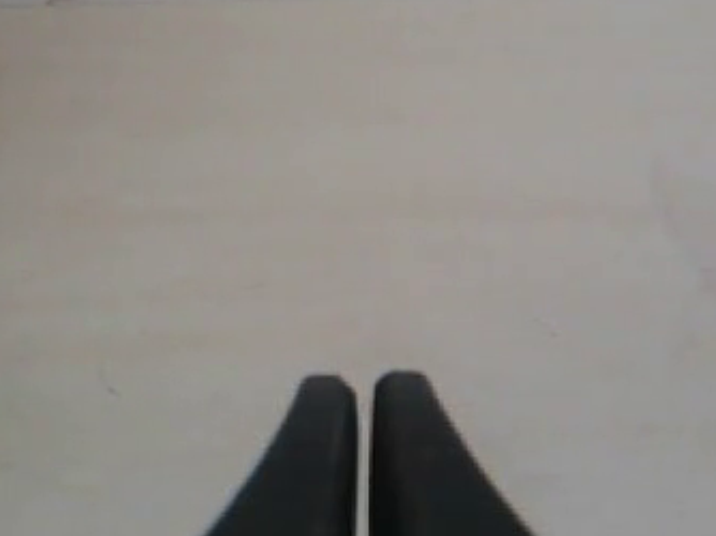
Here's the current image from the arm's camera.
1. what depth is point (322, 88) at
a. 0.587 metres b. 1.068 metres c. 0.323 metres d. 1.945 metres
a
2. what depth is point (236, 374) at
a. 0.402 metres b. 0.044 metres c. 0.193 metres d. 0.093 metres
a
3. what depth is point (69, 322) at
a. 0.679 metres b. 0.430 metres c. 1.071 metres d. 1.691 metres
b
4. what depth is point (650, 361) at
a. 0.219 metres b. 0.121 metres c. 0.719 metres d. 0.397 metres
d
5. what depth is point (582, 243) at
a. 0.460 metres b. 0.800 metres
a
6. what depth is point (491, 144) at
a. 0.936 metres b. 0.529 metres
b
